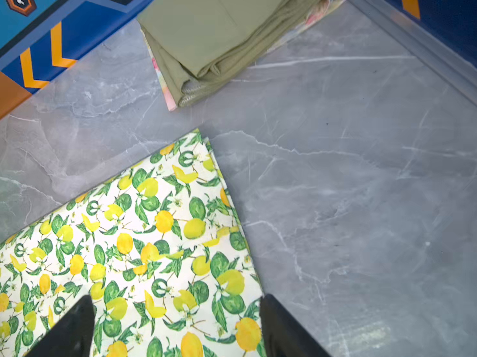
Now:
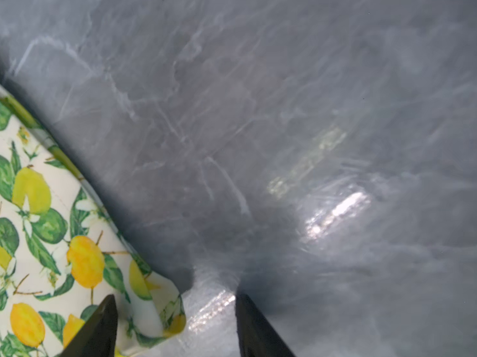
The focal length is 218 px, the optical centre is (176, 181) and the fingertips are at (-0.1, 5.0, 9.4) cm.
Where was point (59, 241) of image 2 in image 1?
[235, 314]
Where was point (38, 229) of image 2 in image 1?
[224, 300]
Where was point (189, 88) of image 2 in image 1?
[334, 284]
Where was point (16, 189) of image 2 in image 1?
[223, 275]
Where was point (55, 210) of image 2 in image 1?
[241, 297]
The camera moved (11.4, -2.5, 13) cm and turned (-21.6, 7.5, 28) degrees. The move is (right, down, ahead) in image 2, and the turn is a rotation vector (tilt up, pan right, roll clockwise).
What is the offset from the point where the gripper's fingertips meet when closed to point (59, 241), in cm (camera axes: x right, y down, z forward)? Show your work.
Same point in image 1: (235, 314)
Lens distortion: small
Without the rotation = (235, 314) rotated by (21.6, -7.5, -28) degrees = (230, 190)
Disparity in x = 230 - 59 = 171 px
Pixels from centre = 230 - 176 = 54 px
Depth = (focal length * move right - pixels from centre * move ahead) / disparity = (218 * 11.4 - 54 * 13) / 171 = (2485.2 - 702) / 171 = 1783.2 / 171 = 10.4 cm
Right of the camera ~ -5.5 cm
Down from the camera ~ 2.7 cm
From the fingertips = (right, down, depth) - fingertips = (-5.5, 2.7, 10.4) - (-0.1, 5.0, 9.4) = (-5.4, -2.3, 1.0) cm
Between the fingers? no
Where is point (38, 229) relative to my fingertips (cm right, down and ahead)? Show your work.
Same point in image 1: (224, 300)
Lens distortion: small
Without the rotation = (224, 300) rotated by (21.6, -7.5, -28) degrees = (218, 184)
Disparity in x = 218 - 38 = 180 px
Pixels from centre = 218 - 176 = 42 px
Depth = (focal length * move right - pixels from centre * move ahead) / disparity = (218 * 11.4 - 42 * 13) / 180 = (2485.2 - 546) / 180 = 1939.2 / 180 = 10.8 cm
Right of the camera ~ -6.8 cm
Down from the camera ~ 2.2 cm
From the fingertips = (right, down, depth) - fingertips = (-6.8, 2.2, 10.8) - (-0.1, 5.0, 9.4) = (-6.7, -2.8, 1.4) cm
Between the fingers? no
